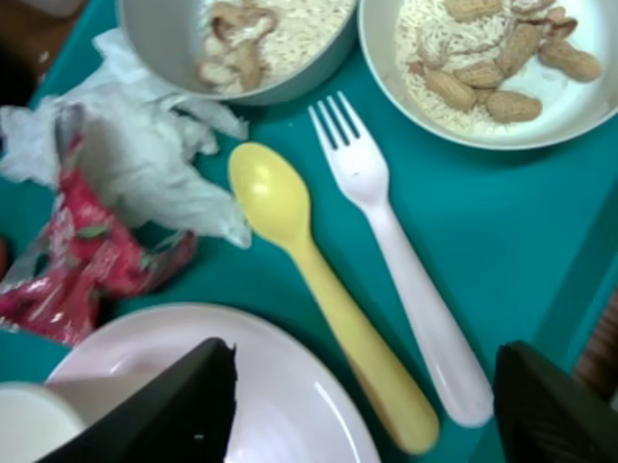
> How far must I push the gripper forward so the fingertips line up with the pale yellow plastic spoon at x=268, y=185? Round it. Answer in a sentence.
Projected onto the approach axis, the distance from the fingertips to the pale yellow plastic spoon at x=268, y=185 comes to 0.15 meters.
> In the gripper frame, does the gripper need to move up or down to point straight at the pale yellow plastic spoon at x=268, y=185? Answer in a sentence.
In the gripper frame, pointing straight at the pale yellow plastic spoon at x=268, y=185 requires the gripper to move down.
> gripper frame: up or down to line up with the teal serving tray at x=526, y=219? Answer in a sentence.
In the tool frame, pointing straight at the teal serving tray at x=526, y=219 requires the gripper to move down.
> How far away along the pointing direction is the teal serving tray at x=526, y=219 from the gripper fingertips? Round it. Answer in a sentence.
The approach depth from the fingertips to the teal serving tray at x=526, y=219 is about 0.13 meters.
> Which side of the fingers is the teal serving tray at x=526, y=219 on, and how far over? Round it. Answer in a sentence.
Centering the tool tip on the teal serving tray at x=526, y=219 calls for a sideways translation of 0.07 meters right.
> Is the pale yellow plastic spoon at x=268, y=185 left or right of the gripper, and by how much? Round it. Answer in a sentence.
The left/right displacement of the pale yellow plastic spoon at x=268, y=185 relative to the tool tip is 0.05 meters left.
